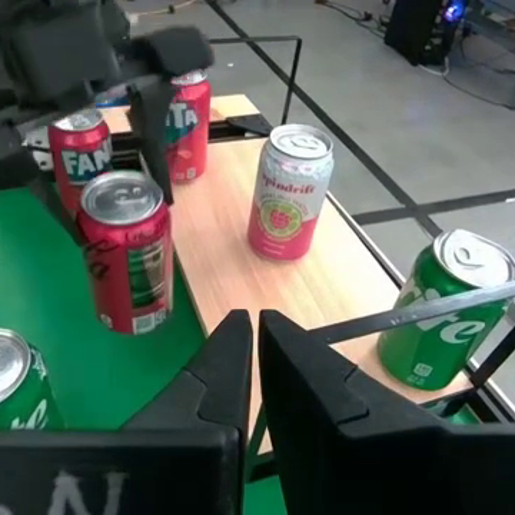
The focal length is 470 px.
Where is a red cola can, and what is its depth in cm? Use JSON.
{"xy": [80, 133], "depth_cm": 47.5}
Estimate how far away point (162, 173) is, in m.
0.316
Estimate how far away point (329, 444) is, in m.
0.063
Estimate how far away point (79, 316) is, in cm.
45.2
